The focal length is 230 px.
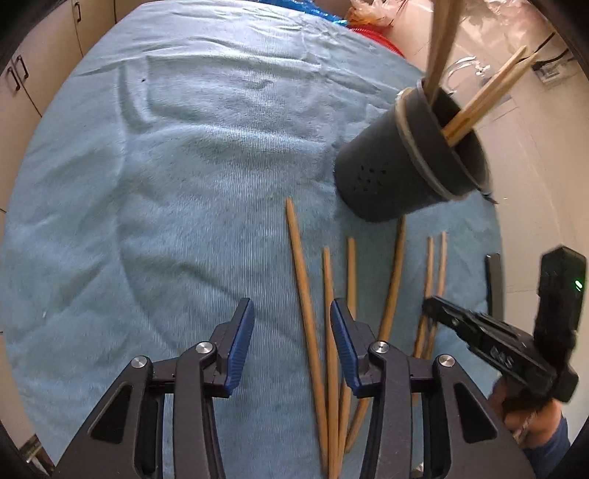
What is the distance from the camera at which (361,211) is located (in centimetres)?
17.1

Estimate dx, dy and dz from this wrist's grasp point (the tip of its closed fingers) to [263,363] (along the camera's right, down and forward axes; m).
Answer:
(-0.019, 0.041, 0.001)

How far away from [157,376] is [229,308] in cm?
7.1

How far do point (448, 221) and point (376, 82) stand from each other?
0.681ft

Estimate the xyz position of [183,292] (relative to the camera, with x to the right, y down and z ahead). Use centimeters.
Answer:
(-6.6, 2.8, 12.3)

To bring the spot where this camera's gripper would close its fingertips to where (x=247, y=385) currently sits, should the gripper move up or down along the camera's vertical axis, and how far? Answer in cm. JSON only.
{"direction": "down", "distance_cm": 5.6}

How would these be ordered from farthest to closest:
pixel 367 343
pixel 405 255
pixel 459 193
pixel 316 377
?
pixel 405 255
pixel 316 377
pixel 459 193
pixel 367 343

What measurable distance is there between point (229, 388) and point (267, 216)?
11.0 cm

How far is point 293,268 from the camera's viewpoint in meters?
0.150

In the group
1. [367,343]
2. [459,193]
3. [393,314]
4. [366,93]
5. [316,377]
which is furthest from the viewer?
[366,93]

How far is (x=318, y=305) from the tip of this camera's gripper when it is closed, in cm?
2.8

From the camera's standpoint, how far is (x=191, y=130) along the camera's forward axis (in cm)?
14.0

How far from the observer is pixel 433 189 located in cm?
11.0

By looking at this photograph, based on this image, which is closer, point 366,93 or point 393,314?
point 393,314

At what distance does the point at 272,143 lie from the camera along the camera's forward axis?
0.527ft

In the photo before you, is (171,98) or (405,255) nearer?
(171,98)

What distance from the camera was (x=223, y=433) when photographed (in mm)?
111

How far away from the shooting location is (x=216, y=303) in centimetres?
12.9

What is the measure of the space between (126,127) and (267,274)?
15.8 centimetres

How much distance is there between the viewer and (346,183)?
16.2 cm

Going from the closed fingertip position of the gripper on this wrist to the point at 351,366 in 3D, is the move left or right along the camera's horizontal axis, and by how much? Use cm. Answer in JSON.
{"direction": "right", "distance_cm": 2.2}

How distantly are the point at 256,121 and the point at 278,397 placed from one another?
207mm

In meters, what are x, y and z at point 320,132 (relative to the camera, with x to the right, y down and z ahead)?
(0.024, -0.099, 0.180)

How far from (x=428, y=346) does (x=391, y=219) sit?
0.448 ft

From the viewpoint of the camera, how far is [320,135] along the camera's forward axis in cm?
17.9

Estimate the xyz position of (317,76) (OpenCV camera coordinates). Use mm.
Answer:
(27, -186, 197)

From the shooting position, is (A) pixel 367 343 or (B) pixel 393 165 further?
(B) pixel 393 165
